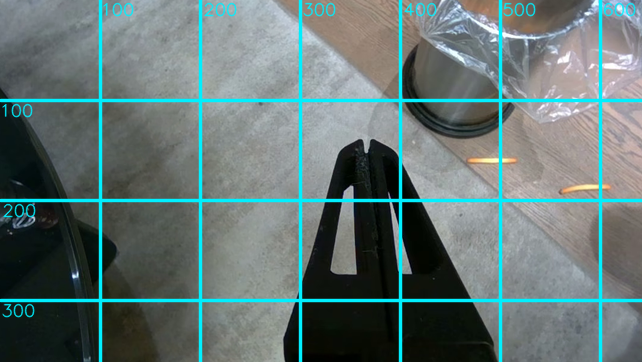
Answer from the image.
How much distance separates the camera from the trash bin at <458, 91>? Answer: about 66.1 centimetres
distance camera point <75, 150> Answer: about 81.6 centimetres
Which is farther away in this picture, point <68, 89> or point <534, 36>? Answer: point <68, 89>
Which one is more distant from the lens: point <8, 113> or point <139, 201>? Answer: point <139, 201>
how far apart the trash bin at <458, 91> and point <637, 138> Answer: about 39.5 centimetres
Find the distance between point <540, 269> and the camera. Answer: about 68.5 centimetres
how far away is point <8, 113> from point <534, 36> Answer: about 55.2 centimetres
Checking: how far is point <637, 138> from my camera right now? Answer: about 73.3 centimetres
